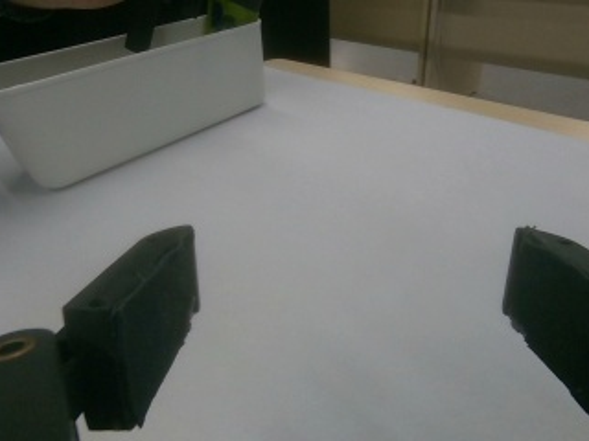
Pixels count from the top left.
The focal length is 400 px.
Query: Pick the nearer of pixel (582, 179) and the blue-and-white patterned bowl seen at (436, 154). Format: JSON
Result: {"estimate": null}
Query: Estimate the real-world distance between pixel (183, 37) and the bin seen at (126, 101). Use cm. Format: JSON
Result: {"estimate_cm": 14.9}
